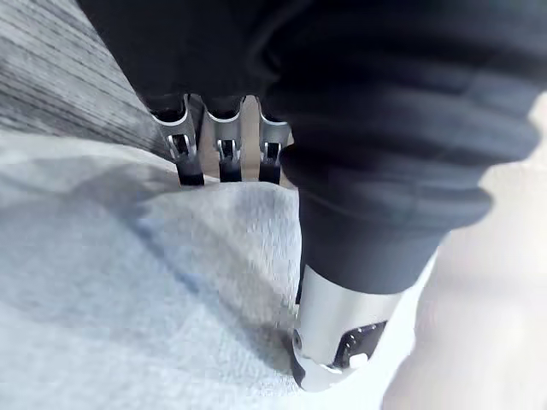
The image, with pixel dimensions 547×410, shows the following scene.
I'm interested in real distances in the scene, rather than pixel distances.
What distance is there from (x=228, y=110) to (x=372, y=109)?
0.089 meters

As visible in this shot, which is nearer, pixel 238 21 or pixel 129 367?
pixel 238 21

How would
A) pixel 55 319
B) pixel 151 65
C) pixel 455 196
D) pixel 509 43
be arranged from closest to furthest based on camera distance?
1. pixel 509 43
2. pixel 455 196
3. pixel 151 65
4. pixel 55 319

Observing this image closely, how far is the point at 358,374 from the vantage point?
0.120 meters

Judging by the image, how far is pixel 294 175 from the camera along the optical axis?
7.6 centimetres

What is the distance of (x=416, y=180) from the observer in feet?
0.177

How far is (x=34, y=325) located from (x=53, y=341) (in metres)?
0.012

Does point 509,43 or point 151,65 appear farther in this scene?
point 151,65

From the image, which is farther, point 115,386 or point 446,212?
point 115,386

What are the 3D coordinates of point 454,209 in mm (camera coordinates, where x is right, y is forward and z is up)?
(45, 68, 1)

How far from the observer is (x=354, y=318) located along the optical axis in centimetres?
8.9

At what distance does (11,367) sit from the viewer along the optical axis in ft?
0.323

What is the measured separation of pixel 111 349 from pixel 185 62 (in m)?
0.122

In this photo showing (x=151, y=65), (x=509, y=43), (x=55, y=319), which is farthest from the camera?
(x=55, y=319)

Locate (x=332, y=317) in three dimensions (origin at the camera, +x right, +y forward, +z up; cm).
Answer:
(1.9, 9.3, -3.8)

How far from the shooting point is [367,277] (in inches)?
3.10

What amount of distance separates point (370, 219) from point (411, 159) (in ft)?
0.053

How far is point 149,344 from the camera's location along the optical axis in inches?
4.82

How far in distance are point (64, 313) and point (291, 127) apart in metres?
0.134

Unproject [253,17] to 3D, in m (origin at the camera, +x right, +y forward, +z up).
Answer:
(-0.007, 0.063, 0.048)

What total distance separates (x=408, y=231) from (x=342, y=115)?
3.6cm

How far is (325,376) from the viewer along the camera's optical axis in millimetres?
102

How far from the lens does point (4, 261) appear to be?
0.125 m
